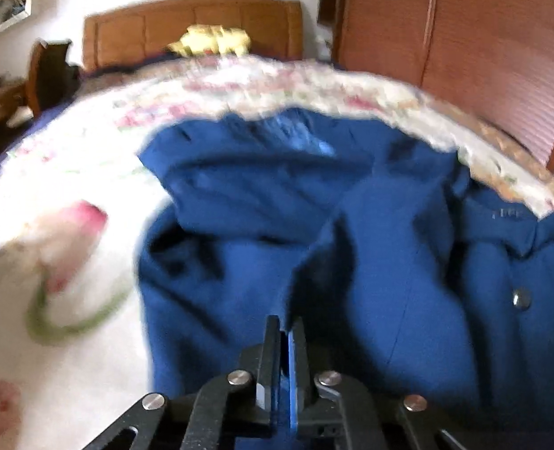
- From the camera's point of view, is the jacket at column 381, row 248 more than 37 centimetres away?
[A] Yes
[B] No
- B
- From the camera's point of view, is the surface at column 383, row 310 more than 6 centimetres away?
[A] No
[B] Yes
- B
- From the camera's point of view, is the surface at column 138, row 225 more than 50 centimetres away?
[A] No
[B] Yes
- A
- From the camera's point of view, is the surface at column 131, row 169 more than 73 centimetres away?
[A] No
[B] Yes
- A
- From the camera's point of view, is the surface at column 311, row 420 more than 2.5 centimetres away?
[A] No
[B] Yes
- B
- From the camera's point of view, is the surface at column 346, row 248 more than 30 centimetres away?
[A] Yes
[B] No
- B
